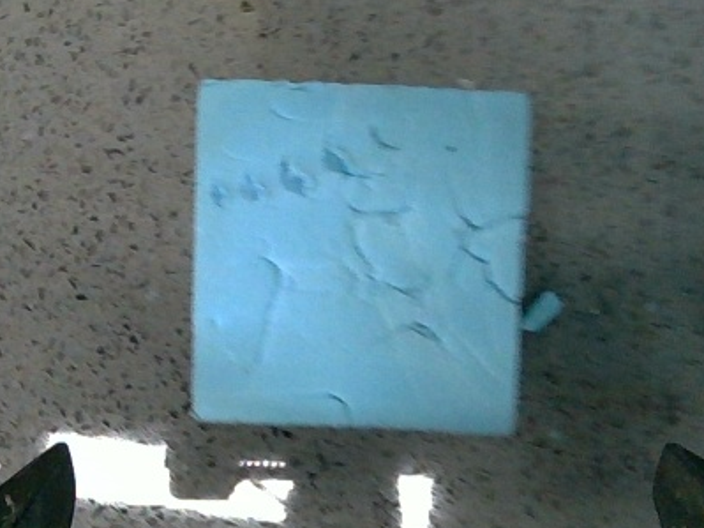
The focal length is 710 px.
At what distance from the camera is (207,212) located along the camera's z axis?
0.119 meters

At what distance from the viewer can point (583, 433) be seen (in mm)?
175

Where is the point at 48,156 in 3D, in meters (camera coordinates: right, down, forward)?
(-0.078, -0.028, 0.176)

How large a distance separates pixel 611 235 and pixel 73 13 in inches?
5.81

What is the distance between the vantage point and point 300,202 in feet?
0.393

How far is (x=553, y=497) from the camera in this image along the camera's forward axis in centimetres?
17.3

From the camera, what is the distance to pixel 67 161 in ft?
0.579

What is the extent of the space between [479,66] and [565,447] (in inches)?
3.81

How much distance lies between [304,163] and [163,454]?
9.1 centimetres

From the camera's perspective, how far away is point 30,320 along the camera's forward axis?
6.81 inches

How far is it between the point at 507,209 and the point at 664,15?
0.315ft

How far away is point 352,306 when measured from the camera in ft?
0.389

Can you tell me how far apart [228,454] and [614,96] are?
0.429 ft

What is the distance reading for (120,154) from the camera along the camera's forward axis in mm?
177

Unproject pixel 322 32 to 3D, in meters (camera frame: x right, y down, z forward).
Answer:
(-0.008, -0.058, 0.181)

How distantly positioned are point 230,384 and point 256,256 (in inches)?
0.86

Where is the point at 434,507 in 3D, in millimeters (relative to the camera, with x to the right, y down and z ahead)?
(20, 60, 172)

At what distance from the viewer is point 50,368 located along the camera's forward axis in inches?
6.78
